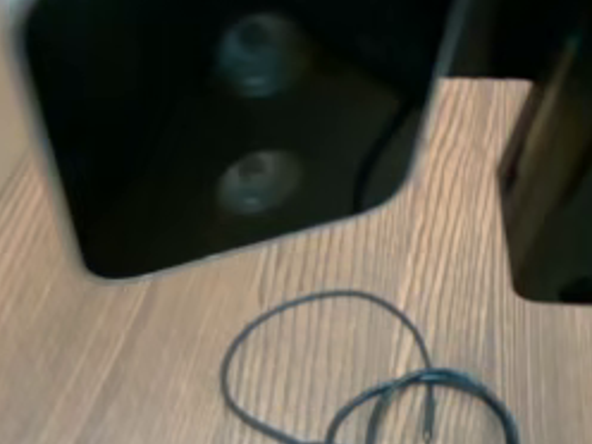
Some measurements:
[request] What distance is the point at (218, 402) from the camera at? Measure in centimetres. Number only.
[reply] 58.3
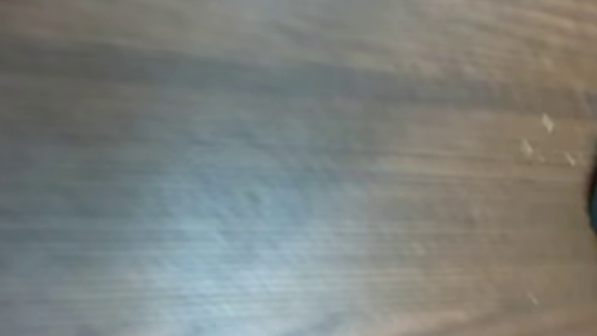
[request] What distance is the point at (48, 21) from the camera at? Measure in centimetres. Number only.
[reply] 15.2
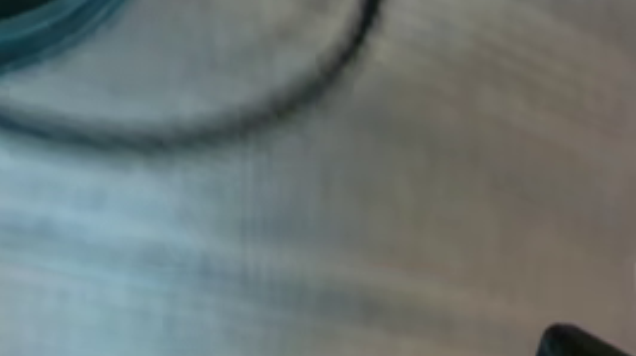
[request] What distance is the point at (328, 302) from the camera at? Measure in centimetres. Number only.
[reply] 22.0
